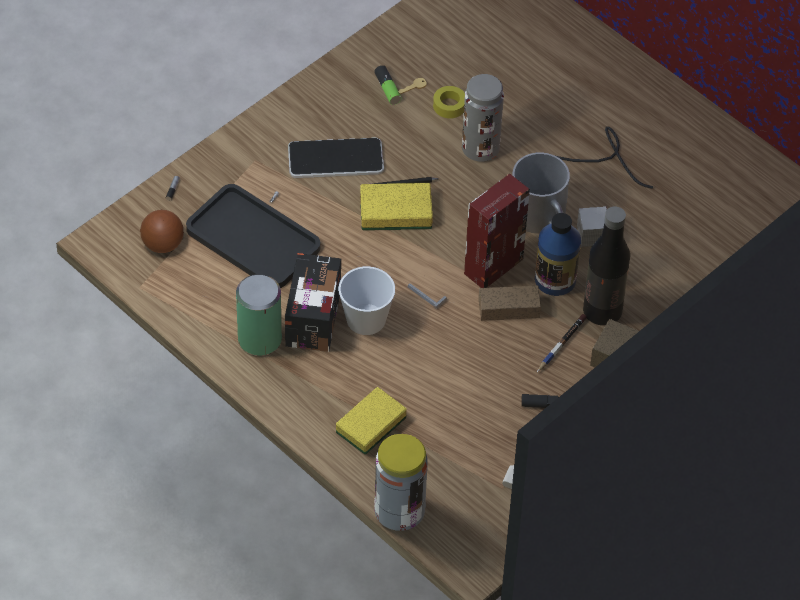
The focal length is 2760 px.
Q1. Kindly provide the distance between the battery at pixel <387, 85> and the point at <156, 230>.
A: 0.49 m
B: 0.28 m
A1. A

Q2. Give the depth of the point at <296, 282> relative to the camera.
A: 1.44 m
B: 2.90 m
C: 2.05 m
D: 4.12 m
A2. D

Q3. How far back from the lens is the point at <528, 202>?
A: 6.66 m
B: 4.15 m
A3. B

